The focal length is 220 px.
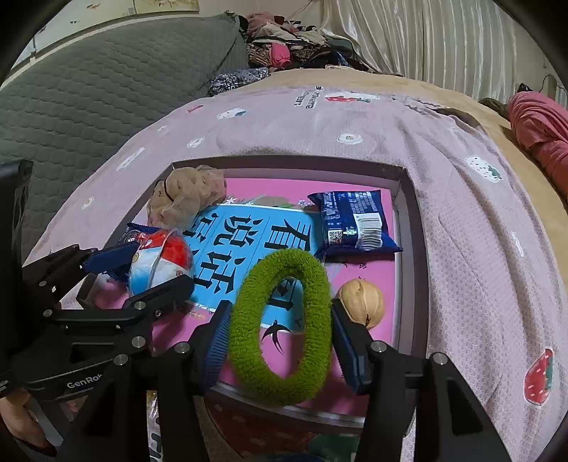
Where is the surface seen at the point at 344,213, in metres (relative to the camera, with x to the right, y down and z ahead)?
(0.049, -0.027, 0.164)

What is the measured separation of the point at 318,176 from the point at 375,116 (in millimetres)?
228

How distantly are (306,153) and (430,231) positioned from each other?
0.578ft

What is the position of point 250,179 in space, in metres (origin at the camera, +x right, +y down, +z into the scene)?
(-0.038, -0.083, 0.253)

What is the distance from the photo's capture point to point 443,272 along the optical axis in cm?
13.9

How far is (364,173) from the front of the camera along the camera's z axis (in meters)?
0.21

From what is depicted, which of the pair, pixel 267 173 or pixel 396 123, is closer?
pixel 267 173

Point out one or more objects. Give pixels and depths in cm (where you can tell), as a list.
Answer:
- walnut [361,302]: 11.9 cm
- fuzzy green hair tie [280,326]
- blue printed sheet [234,242]: 19.6 cm

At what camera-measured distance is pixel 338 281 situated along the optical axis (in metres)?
0.16

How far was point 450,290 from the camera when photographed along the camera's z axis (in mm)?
129

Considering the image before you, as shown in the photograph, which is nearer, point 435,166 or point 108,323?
point 108,323

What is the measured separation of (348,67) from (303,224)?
1677 mm

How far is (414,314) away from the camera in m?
0.12

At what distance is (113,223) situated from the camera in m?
0.26

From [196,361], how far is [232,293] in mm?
96

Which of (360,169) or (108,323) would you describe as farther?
(360,169)

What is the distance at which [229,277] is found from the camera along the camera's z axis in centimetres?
17.4

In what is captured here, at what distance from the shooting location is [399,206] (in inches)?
7.24
